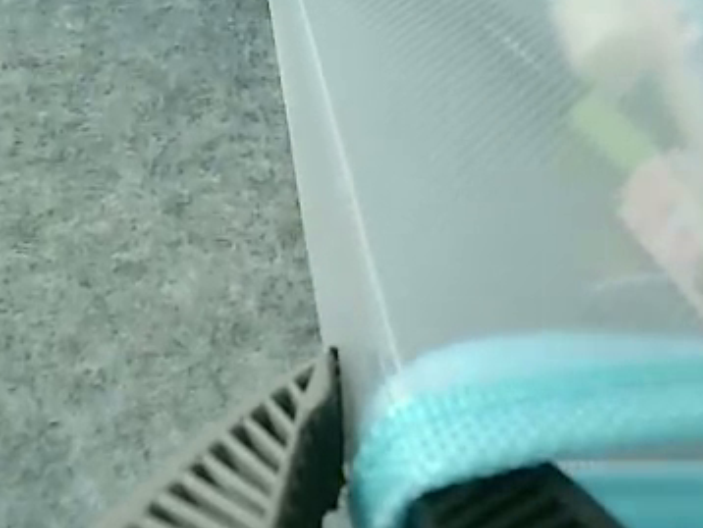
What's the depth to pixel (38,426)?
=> 19.4 cm
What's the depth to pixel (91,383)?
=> 19.7 cm
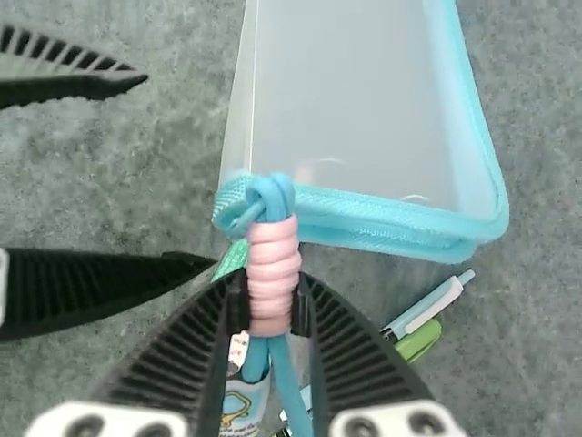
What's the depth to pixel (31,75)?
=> 12.3 cm
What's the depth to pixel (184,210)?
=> 24.0 cm
